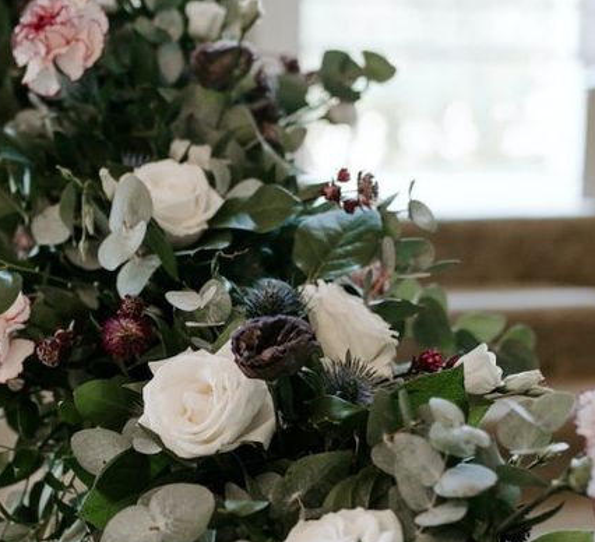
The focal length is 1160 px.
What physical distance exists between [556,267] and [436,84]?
1.60 m

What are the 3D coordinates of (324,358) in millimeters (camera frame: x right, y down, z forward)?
(18, 57, 759)

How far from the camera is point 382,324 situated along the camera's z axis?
30.6 inches

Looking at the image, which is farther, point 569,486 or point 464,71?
point 464,71

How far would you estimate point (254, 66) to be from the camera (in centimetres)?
110

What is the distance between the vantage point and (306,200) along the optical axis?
1.01 meters

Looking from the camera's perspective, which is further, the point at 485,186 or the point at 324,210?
the point at 485,186

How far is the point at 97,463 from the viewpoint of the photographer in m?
0.71

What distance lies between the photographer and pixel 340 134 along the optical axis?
410cm

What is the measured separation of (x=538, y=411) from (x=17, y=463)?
0.44 m

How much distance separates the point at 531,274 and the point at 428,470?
2069 millimetres

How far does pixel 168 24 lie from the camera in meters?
1.13

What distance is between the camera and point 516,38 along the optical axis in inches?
163

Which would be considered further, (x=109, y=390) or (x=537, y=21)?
(x=537, y=21)

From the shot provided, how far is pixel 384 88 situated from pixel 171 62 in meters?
3.02

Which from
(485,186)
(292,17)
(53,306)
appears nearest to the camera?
(53,306)

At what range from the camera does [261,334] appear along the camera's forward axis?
2.16ft

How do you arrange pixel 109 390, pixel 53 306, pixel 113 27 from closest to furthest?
pixel 109 390, pixel 53 306, pixel 113 27

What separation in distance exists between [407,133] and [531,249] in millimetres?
1570

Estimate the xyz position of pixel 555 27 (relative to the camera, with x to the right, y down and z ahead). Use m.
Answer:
(0.90, -0.85, 4.21)

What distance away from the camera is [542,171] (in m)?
4.31

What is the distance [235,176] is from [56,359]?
0.82ft

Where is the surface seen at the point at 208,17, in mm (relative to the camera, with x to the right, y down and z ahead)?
(-87, -247, 1151)
